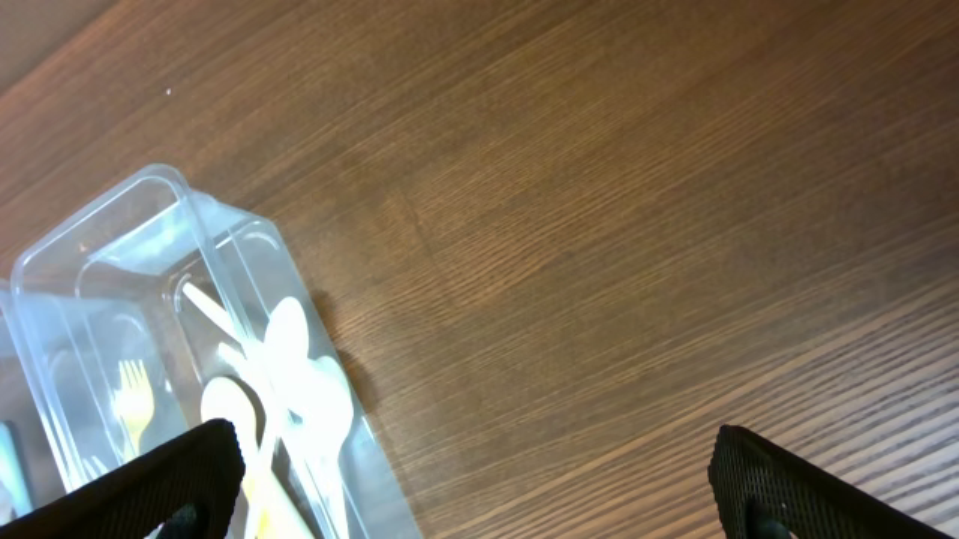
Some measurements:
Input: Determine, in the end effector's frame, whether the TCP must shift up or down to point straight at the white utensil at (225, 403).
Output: Down.
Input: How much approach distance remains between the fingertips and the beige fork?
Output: 225 mm.
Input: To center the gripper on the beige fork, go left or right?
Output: Left.
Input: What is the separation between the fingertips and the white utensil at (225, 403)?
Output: 318 mm.
